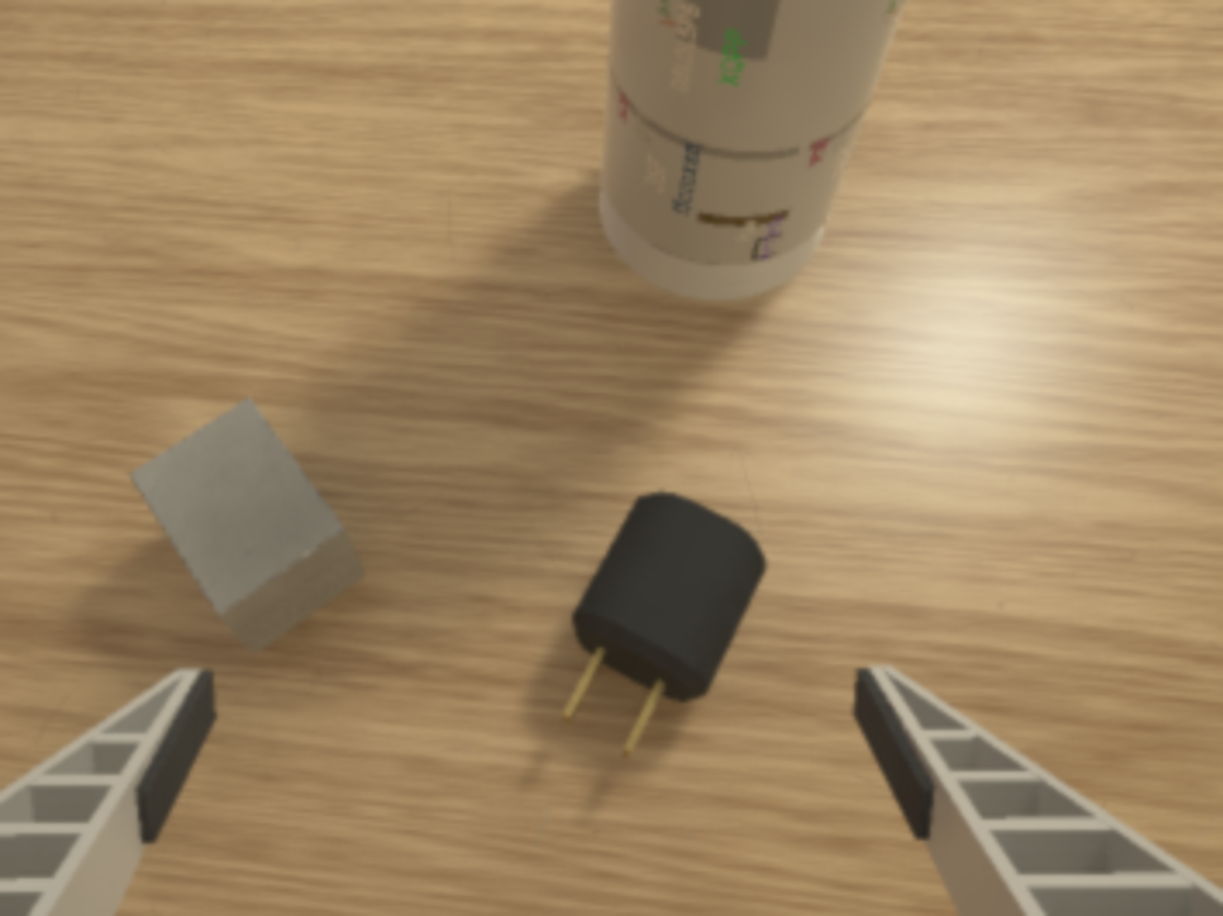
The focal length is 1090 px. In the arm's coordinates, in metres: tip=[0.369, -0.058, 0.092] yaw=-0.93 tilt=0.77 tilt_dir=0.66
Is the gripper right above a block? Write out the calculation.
Block: pixel (249, 525)
Where the gripper would land if it went straight down: (541, 785)
Error right in the image ≈ -0.056 m
Error up in the image ≈ 0.043 m
Image right, in the arm's axes = (cos(yaw), sin(yaw)) = (cos(-0.93), sin(-0.93)) = (0.598, -0.802)
Image up, in the arm's axes = (-sin(yaw), cos(yaw)) = (0.802, 0.598)
Move = error right × image right + error up × image up = -0.056 × (0.598, -0.802) + 0.043 × (0.802, 0.598) = (0.001, 0.071) m
Target = tip + move = (0.369, -0.058) + (0.001, 0.071) = (0.370, 0.013) m
Length of the move = √(0.001² + 0.071²) = 0.071 m
Lined up (within 0.02 m)? 0.071 ≥ 0.02, so no
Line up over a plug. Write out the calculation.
Plug: pixel (666, 600)
Where the gripper would land if it went straight down: (541, 785)
Error right in the image ≈ 0.023 m
Error up in the image ≈ 0.029 m
Image right, in the arm's axes = (cos(yaw), sin(yaw)) = (cos(-0.93), sin(-0.93)) = (0.598, -0.802)
Image up, in the arm's axes = (-sin(yaw), cos(yaw)) = (0.802, 0.598)
Move = error right × image right + error up × image up = 0.023 × (0.598, -0.802) + 0.029 × (0.802, 0.598) = (0.037, -0.001) m
Target = tip + move = (0.369, -0.058) + (0.037, -0.001) = (0.406, -0.059) m
Length of the move = √(0.037² + (-0.001)²) = 0.037 m
Already lined up (within 0.02 m)? 0.037 ≥ 0.02, so no
